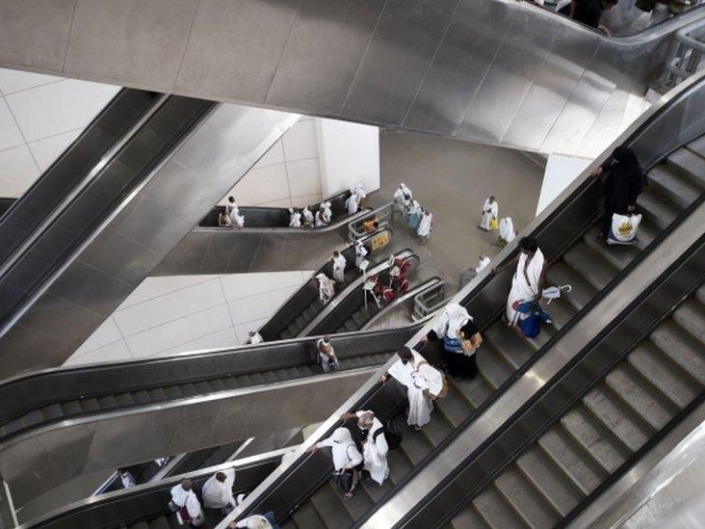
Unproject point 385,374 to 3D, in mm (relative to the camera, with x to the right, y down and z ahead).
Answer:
(329, 1092, 6336)

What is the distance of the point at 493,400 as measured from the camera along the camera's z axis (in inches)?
230

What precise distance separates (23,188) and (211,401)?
20.3ft

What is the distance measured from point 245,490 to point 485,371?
4137mm

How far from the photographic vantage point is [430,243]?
16.1m

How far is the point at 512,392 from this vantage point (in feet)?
19.1

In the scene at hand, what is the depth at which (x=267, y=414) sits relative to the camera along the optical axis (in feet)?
32.2

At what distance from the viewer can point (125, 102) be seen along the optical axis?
29.5 ft

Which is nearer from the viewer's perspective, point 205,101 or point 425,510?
point 425,510

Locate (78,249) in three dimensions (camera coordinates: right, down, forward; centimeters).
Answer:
(-369, -21, 850)

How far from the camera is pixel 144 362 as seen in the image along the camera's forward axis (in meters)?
9.02

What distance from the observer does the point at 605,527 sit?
17.5 ft

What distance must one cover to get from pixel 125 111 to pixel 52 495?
27.8 ft

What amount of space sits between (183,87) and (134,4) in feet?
2.68

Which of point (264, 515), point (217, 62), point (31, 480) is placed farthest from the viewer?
point (31, 480)

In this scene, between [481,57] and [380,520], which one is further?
[481,57]

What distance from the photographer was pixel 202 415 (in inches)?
353

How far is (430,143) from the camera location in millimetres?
20084

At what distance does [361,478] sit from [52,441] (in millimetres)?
3948

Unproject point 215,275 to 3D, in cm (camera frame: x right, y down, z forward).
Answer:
(-320, 25, 1476)

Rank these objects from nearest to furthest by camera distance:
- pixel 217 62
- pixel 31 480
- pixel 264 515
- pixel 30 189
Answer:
pixel 217 62, pixel 264 515, pixel 31 480, pixel 30 189

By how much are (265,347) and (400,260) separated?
16.8 ft

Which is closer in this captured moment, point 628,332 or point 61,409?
point 628,332
